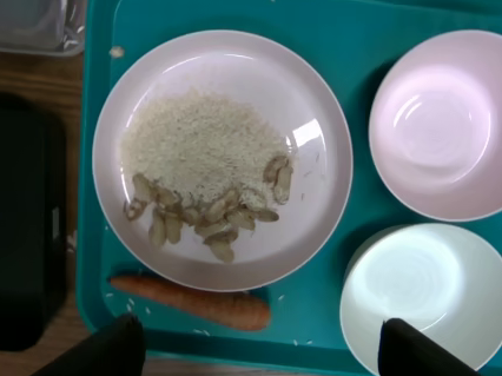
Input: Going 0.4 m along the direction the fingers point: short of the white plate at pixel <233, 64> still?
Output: no
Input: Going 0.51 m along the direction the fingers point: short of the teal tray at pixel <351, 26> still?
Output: no
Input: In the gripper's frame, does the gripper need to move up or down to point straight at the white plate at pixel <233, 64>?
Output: It's up in the gripper's frame.
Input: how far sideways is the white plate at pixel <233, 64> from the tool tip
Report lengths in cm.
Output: Should be 2.0 cm left.
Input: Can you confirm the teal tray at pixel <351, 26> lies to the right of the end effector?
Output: yes
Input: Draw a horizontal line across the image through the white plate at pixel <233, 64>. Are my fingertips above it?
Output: No.
